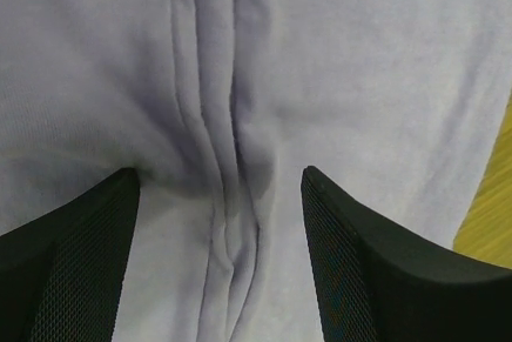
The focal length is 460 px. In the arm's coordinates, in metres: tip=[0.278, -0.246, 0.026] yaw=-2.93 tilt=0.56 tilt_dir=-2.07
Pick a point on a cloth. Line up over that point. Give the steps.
Cloth: at (213, 11)
Spot straight below the gripper: (205, 159)
Gap right in the image ≈ 0.004 m
Gap up in the image ≈ 0.051 m
Image right, in the arm's axes = (cos(yaw), sin(yaw)) = (cos(-2.93), sin(-2.93)) = (-0.978, -0.210)
Image up, in the arm's axes = (-sin(yaw), cos(yaw)) = (0.210, -0.978)
Move = gap right × image right + gap up × image up = 0.004 × (-0.978, -0.210) + 0.051 × (0.210, -0.978) = (0.007, -0.051) m
Goal = tip + move = (0.278, -0.246) + (0.007, -0.051) = (0.285, -0.297) m
Distance to move = √(0.007² + (-0.051)²) = 0.051 m
Lined up to begin with (within 0.02 m)? 0.051 ≥ 0.02, so no
